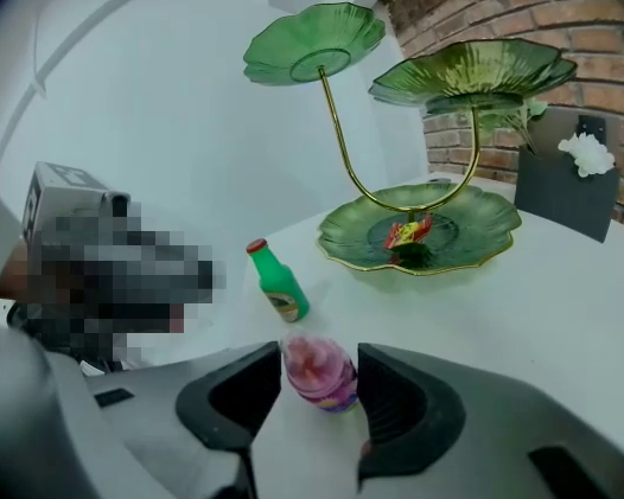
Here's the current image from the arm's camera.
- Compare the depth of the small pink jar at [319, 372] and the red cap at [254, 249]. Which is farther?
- The red cap.
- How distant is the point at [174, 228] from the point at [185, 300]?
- Approximately 80 cm.
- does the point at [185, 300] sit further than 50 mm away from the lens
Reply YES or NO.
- YES.
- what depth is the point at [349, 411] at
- Approximately 9 cm.
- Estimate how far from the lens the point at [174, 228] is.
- Approximately 69 cm.
